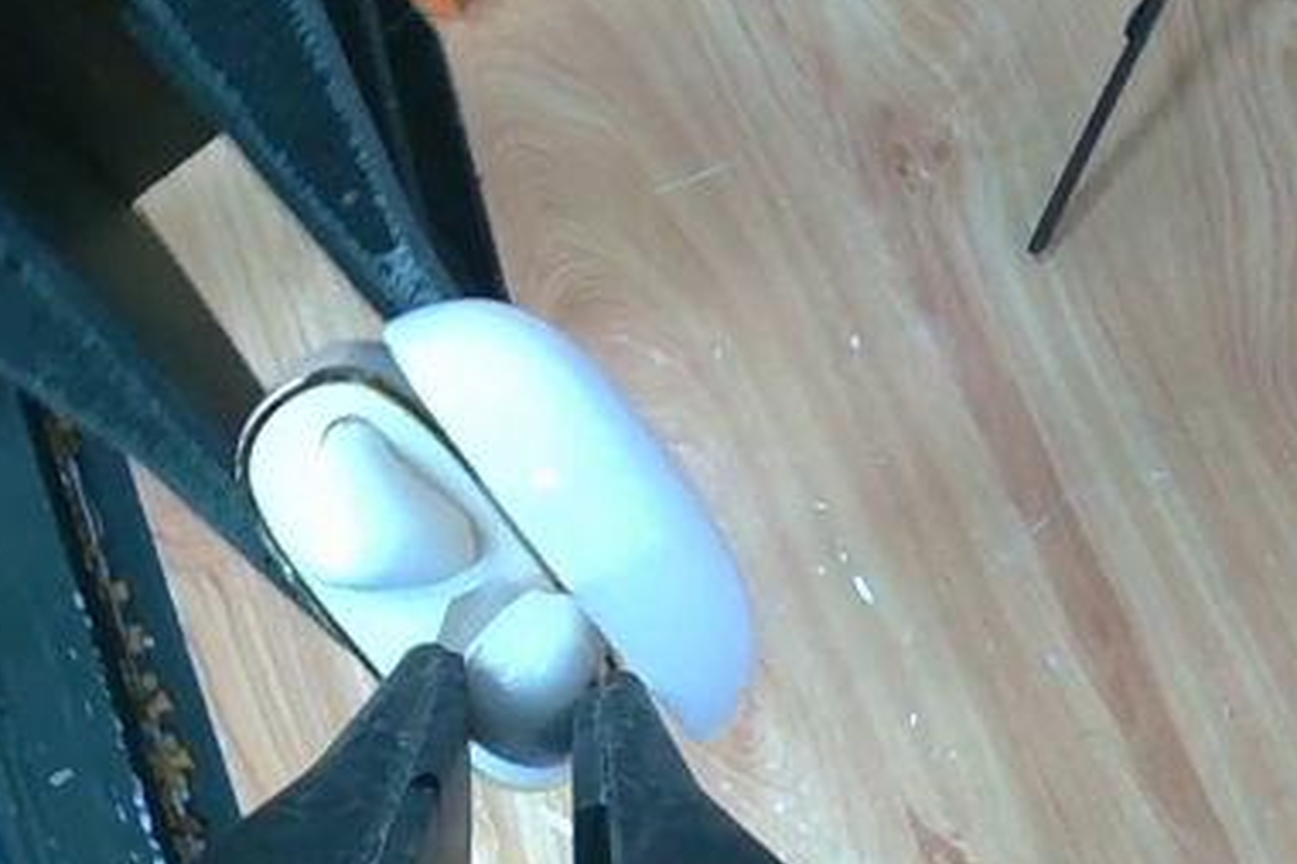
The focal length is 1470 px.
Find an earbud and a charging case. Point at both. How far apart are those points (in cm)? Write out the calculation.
Earbud: at (373, 531), depth ≈ 14.5 cm
Charging case: at (486, 520), depth ≈ 15.0 cm
Offset in the image plane ≈ 1.1 cm
Depth offset = 15.0 − 14.5 = 0.5 cm
Distance = √(offset in the image plane² + depth offset²) = √(1.1² + 0.5²) = 1.2 cm
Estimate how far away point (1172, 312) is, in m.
0.39
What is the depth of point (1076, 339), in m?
0.40
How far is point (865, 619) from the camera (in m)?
0.41
